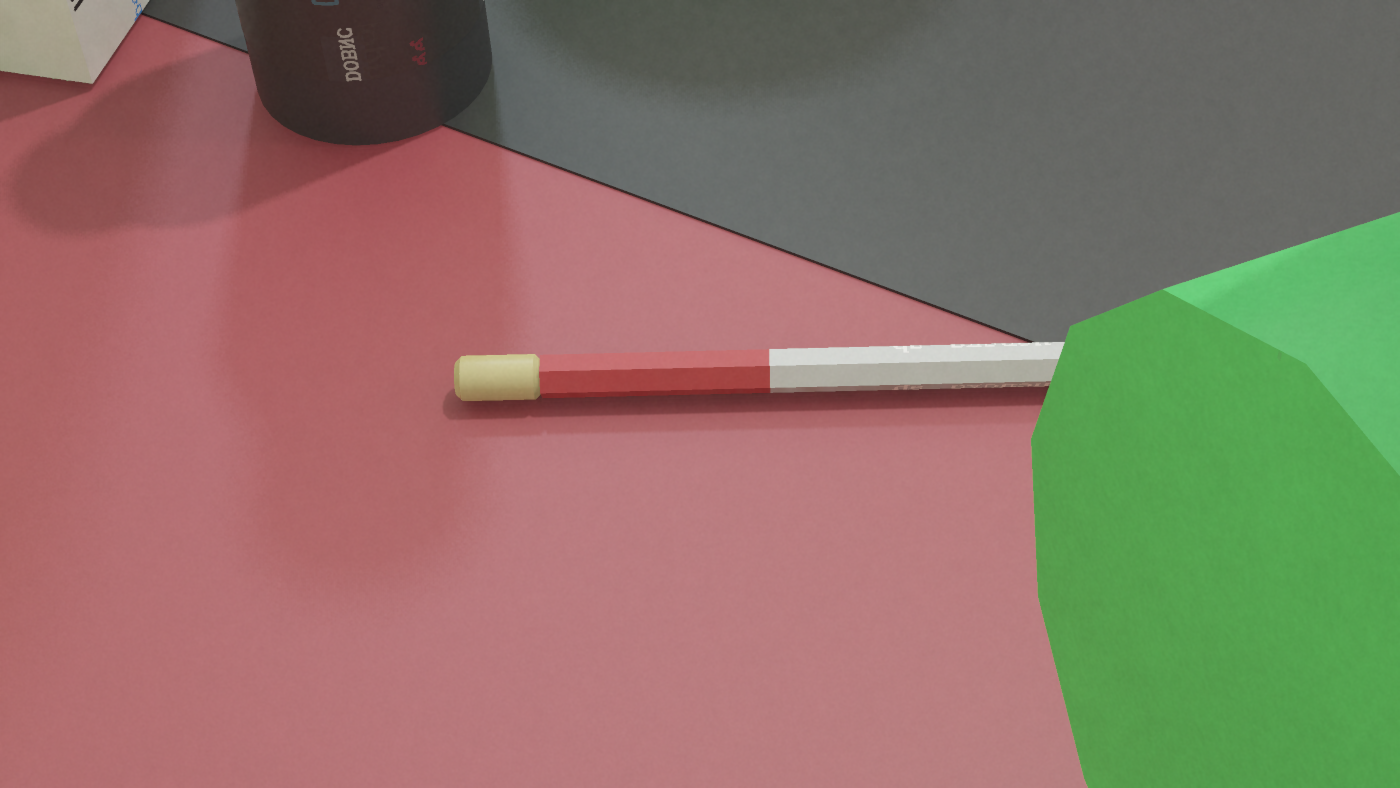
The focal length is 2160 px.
Work out how far the spot at pixel (228,149) is from the pencil at (755,371).
a. 36 centimetres b. 12 centimetres c. 21 centimetres d. 65 centimetres
b
Need depth of the pencil at (755,371) from the camera.
a. 77 centimetres b. 34 centimetres c. 51 centimetres d. 114 centimetres
b
For this image, determine the depth of the spot at pixel (59,284).
a. 27 centimetres b. 53 centimetres c. 74 centimetres d. 37 centimetres
d
Estimate depth: the spot at pixel (1198,379).
a. 10 centimetres b. 16 centimetres
b
Is the spot at pixel (228,149) set back farther from the camera than the spot at pixel (869,764)?
a. No b. Yes
b
For this image, determine the depth of the spot at pixel (293,735).
a. 31 centimetres b. 66 centimetres
a
